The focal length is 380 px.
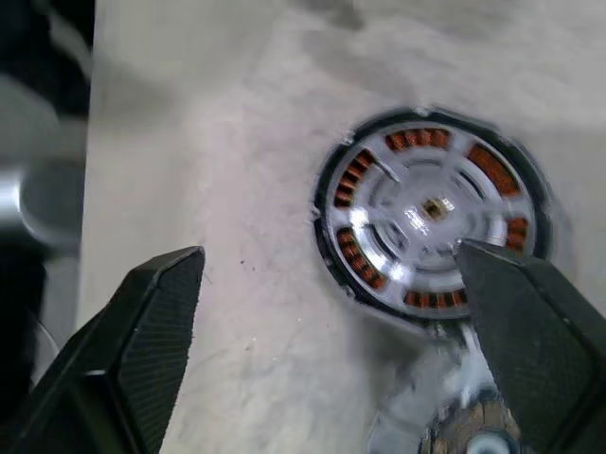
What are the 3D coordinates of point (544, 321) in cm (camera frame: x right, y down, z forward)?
(4.4, 1.7, 6.6)

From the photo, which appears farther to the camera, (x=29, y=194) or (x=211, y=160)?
(x=29, y=194)

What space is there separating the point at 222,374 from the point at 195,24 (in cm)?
19.6

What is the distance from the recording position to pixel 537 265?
7.4 cm

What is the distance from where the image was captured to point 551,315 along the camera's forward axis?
0.211 feet

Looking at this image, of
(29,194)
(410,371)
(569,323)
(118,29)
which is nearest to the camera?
(569,323)

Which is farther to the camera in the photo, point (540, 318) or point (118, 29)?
point (118, 29)

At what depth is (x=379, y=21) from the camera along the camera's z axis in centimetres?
20.8

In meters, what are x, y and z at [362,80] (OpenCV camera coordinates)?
(0.034, -0.079, 0.199)

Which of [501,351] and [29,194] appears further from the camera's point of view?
[29,194]

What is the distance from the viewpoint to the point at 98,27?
0.225 metres

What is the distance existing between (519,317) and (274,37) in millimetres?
197

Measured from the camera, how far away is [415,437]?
15.1 centimetres

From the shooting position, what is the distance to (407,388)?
0.157 meters

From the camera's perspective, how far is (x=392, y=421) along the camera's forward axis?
155 millimetres

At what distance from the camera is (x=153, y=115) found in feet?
0.675

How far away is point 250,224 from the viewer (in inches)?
7.22

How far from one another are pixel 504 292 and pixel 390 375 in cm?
9.5

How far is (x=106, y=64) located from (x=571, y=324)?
0.250 metres

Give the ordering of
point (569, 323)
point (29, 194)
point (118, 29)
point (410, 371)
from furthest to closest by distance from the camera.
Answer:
point (29, 194) > point (118, 29) > point (410, 371) > point (569, 323)

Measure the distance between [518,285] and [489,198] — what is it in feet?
0.273

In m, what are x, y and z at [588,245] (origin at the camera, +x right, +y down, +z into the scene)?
(0.119, 0.007, 0.152)

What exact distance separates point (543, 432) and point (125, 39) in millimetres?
261
